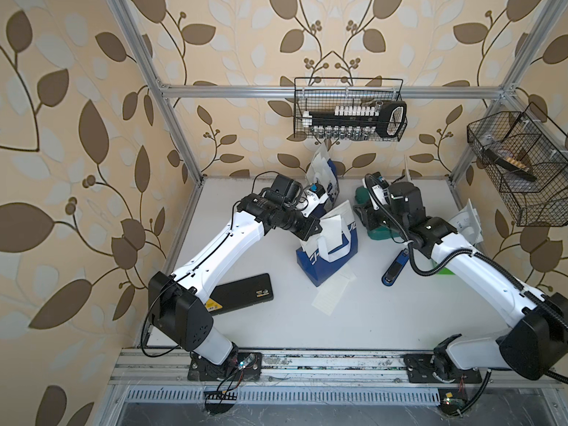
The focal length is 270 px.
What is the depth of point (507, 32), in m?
0.80
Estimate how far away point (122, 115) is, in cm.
78.5
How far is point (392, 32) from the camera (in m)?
0.81
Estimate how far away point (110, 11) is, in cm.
74.1
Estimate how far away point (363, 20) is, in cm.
78.4
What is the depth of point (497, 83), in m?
0.92
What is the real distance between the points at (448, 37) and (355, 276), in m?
0.81
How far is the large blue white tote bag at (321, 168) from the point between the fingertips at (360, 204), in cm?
26.6
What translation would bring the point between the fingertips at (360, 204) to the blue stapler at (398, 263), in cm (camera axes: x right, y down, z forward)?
15.5, 20.3, 11.7
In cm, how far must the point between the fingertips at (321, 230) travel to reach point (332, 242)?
5.0
